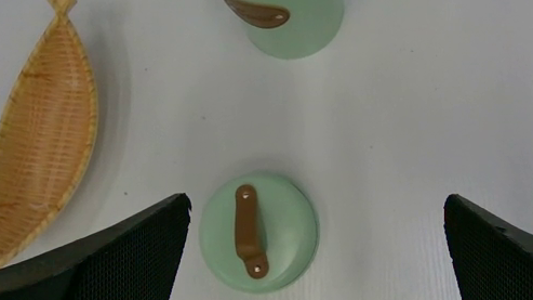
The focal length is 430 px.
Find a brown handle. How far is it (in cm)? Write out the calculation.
Location: (248, 240)
Edges: (241, 188), (255, 279)
Apparent span = sqrt((255 - 241)^2 + (279 - 188)^2) = 92 px
True span ≈ 7.9 cm
Distance from the camera = focal length * true span / apparent span = 430 * 7.9 / 92 = 36.9 cm
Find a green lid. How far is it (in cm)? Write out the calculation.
Location: (288, 227)
Edges: (258, 172), (258, 292)
Apparent span = 292 - 172 = 120 px
True span ≈ 10.5 cm
Distance from the camera = focal length * true span / apparent span = 430 * 10.5 / 120 = 37.6 cm
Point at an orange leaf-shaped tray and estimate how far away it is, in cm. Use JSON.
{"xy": [48, 125], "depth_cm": 44.1}
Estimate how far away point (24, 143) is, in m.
0.432
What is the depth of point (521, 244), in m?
0.097
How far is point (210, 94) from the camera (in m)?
0.434
